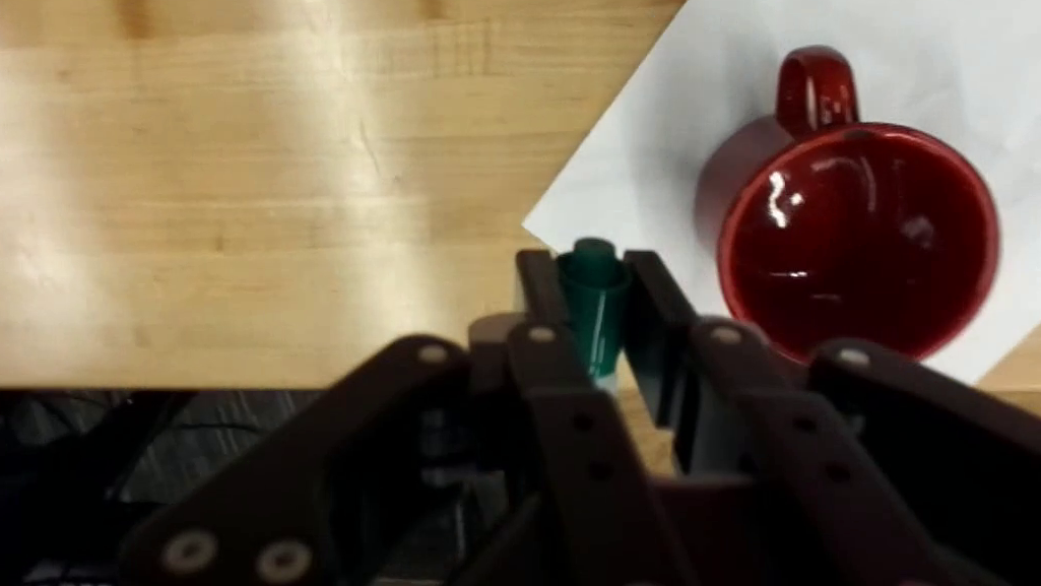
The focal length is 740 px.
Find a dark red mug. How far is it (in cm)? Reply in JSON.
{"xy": [846, 213], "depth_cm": 31.0}
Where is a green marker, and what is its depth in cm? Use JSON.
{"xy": [593, 272], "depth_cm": 16.1}
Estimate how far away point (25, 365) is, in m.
0.40
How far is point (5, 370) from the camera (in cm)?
40.7
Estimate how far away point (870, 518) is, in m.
0.08
